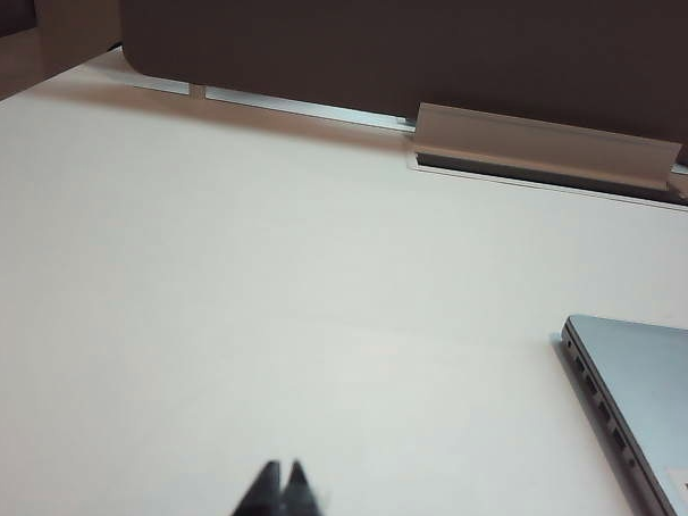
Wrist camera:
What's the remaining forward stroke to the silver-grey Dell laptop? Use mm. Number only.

200

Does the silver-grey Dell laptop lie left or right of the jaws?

right

